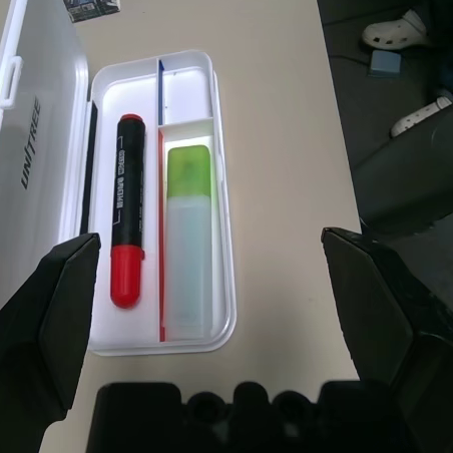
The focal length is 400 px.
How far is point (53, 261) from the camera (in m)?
0.100
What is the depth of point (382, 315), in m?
0.087
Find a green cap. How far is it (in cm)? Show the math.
Location: (187, 162)
Edges: (167, 172), (209, 170)
Size in pixels = √((209 − 167)² + (172 − 170)²) = 42 px
True size ≈ 2.6 cm
Distance from the camera = focal length × true size ÷ size in pixels = 400 × 2.6 ÷ 42 = 24.8 cm
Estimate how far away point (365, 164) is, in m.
0.433
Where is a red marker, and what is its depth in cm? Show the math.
Location: (127, 254)
Edges: (113, 211), (141, 211)
Size in pixels = 141 − 113 = 28 px
True size ≈ 1.7 cm
Distance from the camera = focal length × true size ÷ size in pixels = 400 × 1.7 ÷ 28 = 24.3 cm
